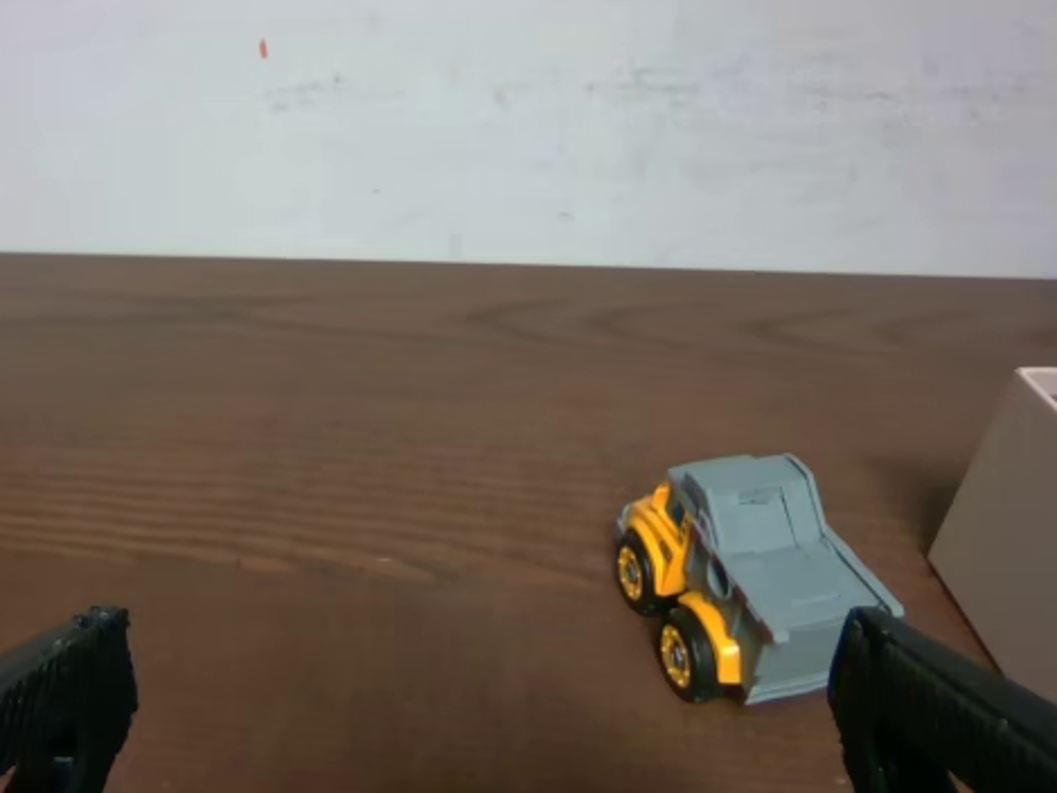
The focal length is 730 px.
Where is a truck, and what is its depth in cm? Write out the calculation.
Pixel: (740, 566)
Endpoints: (667, 471), (814, 687)
Apparent size = √((814 - 667)² + (687 - 471)²) = 261 px
True size ≈ 8.8 cm
Distance from the camera = focal length · true size / apparent size = 730 · 8.8 / 261 = 24.6 cm
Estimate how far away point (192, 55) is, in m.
0.55
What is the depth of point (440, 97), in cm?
55.4
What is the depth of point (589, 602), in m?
0.32
